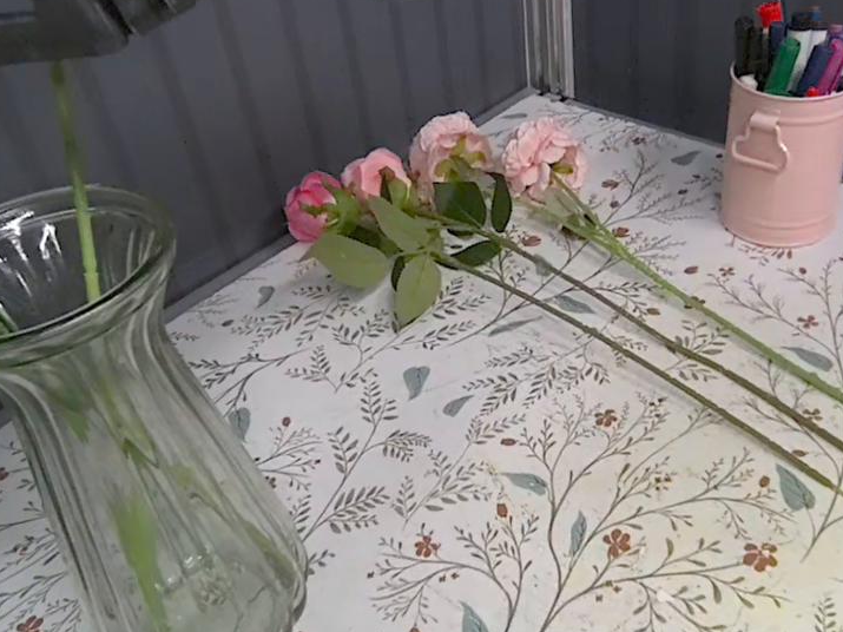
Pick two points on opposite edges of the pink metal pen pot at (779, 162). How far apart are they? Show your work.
Actual size ≈ 10.8 cm
Edge pixels: (780, 246), (794, 97)
Size in pixels = sqrt((794 - 780)^2 + (246 - 97)^2) = 150 px
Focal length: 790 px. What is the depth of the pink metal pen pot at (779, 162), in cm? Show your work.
Distance from the camera = focal length * actual size / size in pixels = 790 * 10.8 / 150 = 56.9 cm
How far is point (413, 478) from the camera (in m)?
0.477
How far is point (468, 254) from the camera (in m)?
0.633
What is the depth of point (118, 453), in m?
0.298
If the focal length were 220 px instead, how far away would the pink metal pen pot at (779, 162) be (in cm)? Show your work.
Distance from the camera = focal length * actual size / size in pixels = 220 * 10.8 / 150 = 15.8 cm
